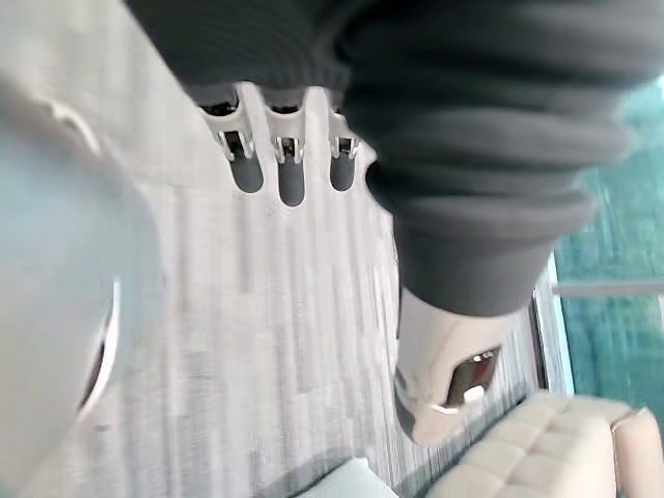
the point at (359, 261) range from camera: 916 mm
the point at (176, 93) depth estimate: 604 mm
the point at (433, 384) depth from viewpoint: 81 mm
